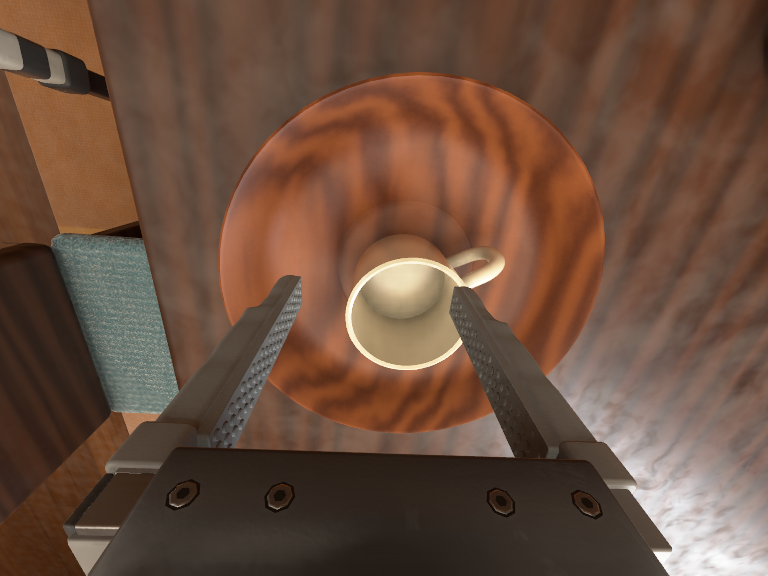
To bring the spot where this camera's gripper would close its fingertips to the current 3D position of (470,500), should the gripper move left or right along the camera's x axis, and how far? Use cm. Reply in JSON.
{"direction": "right", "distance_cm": 1.8}

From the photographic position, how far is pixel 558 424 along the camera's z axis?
82 mm

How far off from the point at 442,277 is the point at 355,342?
10.5cm

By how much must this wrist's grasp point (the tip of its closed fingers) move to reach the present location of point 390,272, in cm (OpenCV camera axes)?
(0.9, -1.8, 10.9)

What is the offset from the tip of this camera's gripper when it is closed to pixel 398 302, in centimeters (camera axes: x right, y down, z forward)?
(1.7, 1.0, 12.2)

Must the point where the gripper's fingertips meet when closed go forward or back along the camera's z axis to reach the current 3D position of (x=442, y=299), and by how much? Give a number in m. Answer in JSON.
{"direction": "forward", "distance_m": 0.111}

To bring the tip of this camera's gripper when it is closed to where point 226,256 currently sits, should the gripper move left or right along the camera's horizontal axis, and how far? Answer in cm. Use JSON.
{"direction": "left", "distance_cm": 10.7}

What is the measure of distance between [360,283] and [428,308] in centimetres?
10.8

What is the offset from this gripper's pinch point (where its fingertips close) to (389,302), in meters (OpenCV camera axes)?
(0.009, 0.010, 0.121)

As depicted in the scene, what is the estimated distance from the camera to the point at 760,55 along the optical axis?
229 mm

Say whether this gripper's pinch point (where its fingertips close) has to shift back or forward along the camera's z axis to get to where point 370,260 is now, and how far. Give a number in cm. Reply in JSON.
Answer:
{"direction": "forward", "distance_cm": 5.8}

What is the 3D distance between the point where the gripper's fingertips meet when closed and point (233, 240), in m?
0.118

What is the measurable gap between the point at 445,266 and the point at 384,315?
10.8 centimetres

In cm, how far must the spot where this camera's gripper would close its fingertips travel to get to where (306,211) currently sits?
11.9

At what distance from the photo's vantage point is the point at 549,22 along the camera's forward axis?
218 mm

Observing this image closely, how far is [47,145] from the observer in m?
0.899

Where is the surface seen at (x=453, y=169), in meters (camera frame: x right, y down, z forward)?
(0.054, -0.092, 0.240)

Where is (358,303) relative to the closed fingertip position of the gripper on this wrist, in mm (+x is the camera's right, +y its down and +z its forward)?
(-18, 9, 94)

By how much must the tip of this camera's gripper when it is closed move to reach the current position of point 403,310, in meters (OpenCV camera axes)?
(0.022, 0.018, 0.125)

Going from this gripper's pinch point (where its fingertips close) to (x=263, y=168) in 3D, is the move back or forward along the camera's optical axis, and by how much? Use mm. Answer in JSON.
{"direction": "forward", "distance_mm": 30}
